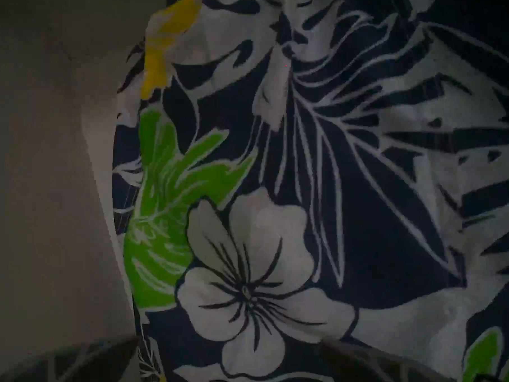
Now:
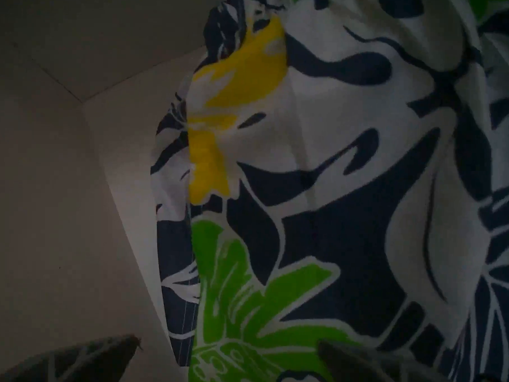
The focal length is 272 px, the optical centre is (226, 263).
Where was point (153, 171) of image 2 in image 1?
[119, 92]
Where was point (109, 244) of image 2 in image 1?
[74, 167]
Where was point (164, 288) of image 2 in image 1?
[114, 176]
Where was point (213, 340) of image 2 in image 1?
[147, 214]
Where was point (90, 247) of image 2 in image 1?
[59, 161]
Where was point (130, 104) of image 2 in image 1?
[110, 63]
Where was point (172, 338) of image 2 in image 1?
[115, 214]
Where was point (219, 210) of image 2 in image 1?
[158, 100]
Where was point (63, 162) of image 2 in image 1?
[48, 94]
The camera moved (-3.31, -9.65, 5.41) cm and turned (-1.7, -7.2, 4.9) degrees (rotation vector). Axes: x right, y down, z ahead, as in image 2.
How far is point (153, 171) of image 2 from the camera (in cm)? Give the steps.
Same point in image 1: (119, 92)
Lens distortion: too large to triangulate
Depth ~ 19.2 cm
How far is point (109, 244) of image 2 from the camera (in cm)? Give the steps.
Same point in image 1: (74, 167)
Lens distortion: too large to triangulate
Depth ~ 29.1 cm
